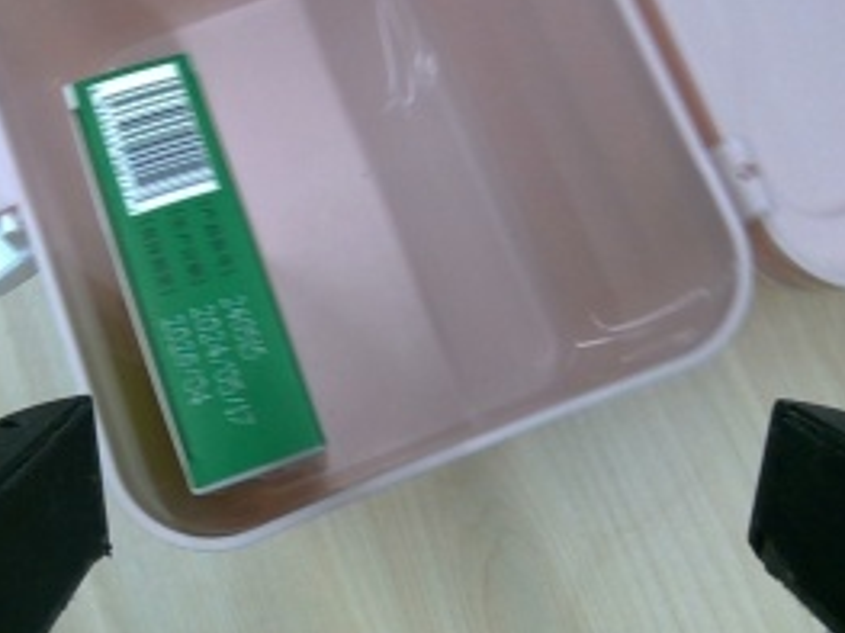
The green carton — how long is it?
a) 0.091 metres
b) 0.192 metres
a)
Would you mind estimating how wide the green carton is?
a) 0.028 metres
b) 0.060 metres
a)
